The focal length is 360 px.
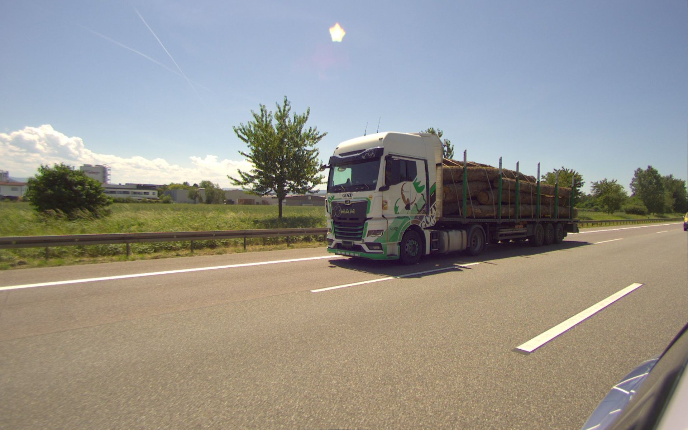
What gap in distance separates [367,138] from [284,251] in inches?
199

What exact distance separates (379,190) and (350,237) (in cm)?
174

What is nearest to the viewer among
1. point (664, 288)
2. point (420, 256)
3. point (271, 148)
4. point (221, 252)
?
point (664, 288)

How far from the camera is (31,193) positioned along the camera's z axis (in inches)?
557

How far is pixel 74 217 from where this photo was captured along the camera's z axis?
580 inches

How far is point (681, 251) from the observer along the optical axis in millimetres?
13974

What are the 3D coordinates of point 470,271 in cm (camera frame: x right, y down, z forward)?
(331, 146, 898)

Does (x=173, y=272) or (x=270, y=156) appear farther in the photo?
(x=270, y=156)

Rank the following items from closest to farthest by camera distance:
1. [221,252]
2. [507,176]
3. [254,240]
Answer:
[221,252] < [507,176] < [254,240]

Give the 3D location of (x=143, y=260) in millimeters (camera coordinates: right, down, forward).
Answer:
(-5819, 1413, 10552)

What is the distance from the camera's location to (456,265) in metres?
9.96

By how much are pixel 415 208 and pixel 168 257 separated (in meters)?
7.76

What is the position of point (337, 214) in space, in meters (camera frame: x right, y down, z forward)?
(-0.07, 0.11, 11.19)

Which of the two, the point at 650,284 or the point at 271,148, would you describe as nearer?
the point at 650,284

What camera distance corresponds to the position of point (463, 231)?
1187cm

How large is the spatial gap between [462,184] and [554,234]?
8082 mm

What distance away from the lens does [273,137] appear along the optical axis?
1874 cm

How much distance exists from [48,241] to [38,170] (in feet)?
21.7

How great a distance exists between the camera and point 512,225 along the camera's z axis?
48.0ft

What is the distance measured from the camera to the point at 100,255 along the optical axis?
39.4ft

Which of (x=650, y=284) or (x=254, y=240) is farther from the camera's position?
(x=254, y=240)

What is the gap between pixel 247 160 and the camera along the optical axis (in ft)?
70.3

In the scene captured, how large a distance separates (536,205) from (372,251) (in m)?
9.88
